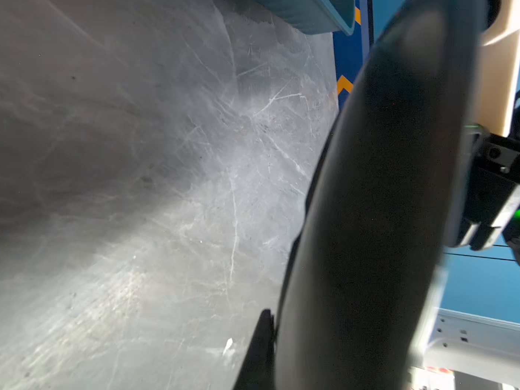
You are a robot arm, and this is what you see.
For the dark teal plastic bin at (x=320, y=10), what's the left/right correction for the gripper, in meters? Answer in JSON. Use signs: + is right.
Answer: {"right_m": 0.039}
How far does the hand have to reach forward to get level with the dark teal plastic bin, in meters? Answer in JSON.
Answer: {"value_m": 0.231}
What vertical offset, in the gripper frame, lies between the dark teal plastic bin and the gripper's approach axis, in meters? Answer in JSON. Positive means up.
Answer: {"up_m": 0.119}
